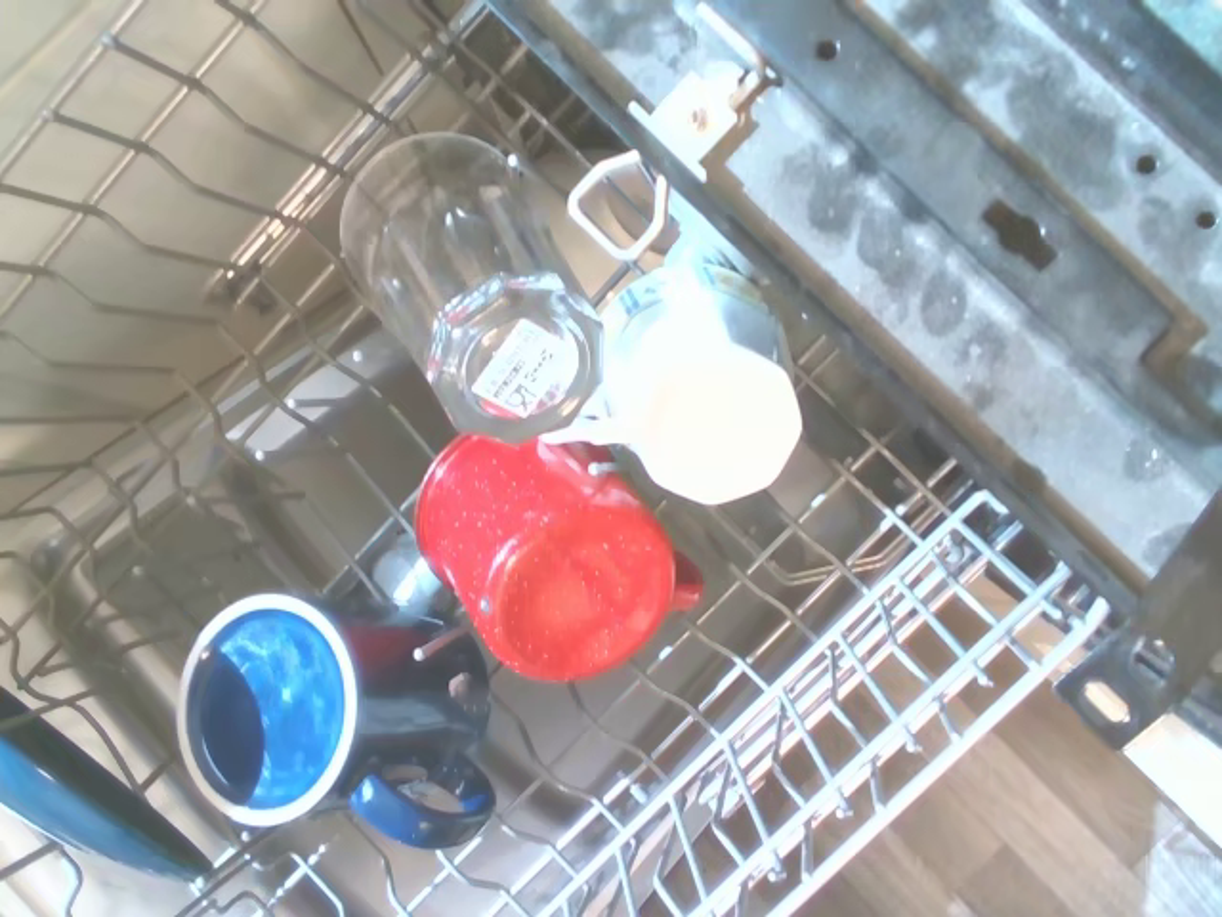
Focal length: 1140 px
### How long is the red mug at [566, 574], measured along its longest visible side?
Maybe 114 millimetres.

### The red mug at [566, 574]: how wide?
Something like 75 millimetres.

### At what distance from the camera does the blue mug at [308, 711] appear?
Somewhere near 433 millimetres.

